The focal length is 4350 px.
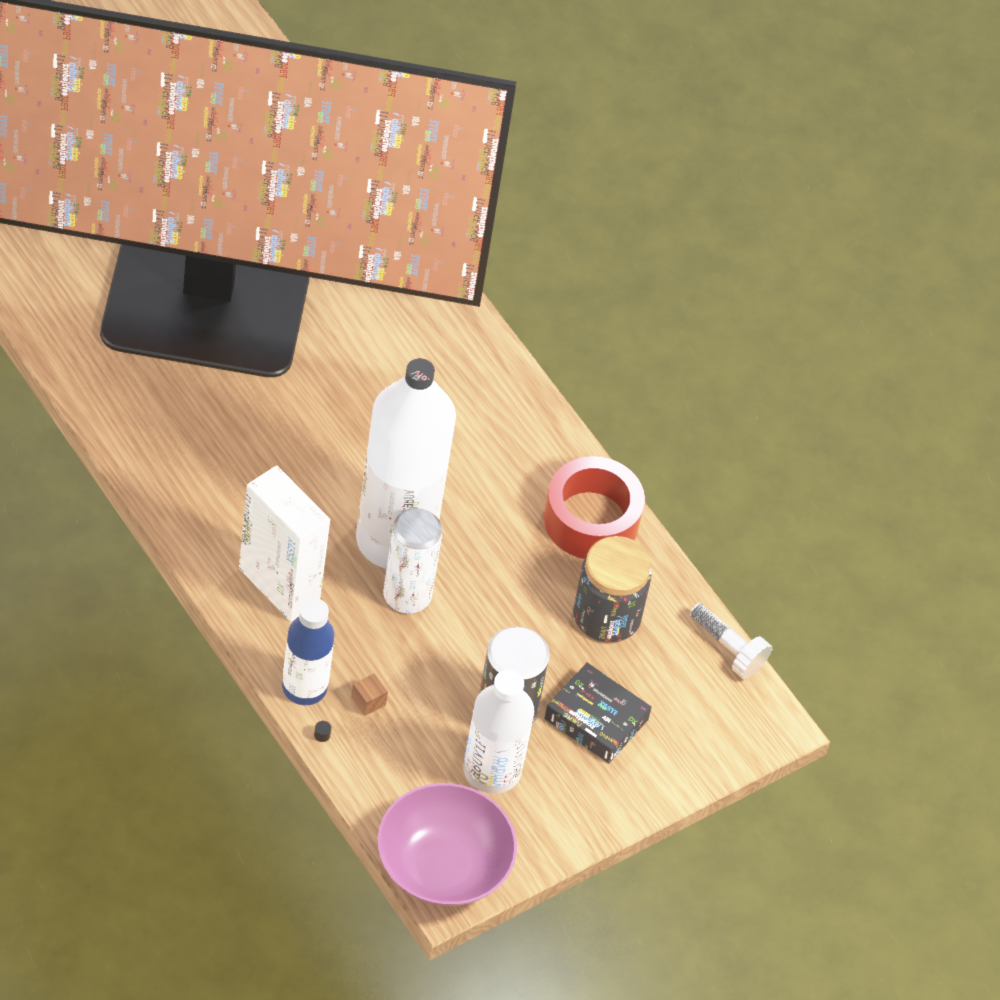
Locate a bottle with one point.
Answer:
[499,735]

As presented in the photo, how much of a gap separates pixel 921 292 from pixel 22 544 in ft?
4.324

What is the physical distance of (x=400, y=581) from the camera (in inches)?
184.64

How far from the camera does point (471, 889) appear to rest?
4542 mm

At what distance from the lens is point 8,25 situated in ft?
15.081

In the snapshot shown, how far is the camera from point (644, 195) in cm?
610.3

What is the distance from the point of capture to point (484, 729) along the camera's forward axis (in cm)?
453.0

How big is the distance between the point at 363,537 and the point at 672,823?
469 mm

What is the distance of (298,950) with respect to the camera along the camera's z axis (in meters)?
5.360

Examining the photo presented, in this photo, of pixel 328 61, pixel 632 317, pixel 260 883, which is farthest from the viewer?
pixel 632 317

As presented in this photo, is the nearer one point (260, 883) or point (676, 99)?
point (260, 883)

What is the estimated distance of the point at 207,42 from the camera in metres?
4.575

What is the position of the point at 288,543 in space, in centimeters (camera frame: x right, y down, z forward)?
(-22.5, 4.6, 461.7)

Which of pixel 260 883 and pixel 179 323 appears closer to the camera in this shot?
pixel 179 323

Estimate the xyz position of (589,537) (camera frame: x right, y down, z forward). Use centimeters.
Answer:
(9.8, 4.1, 477.1)

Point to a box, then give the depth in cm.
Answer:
[283, 542], 462.5 cm

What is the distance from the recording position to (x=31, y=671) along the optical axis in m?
5.551

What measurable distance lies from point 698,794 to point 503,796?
210 mm

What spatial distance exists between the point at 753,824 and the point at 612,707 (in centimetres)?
91.0
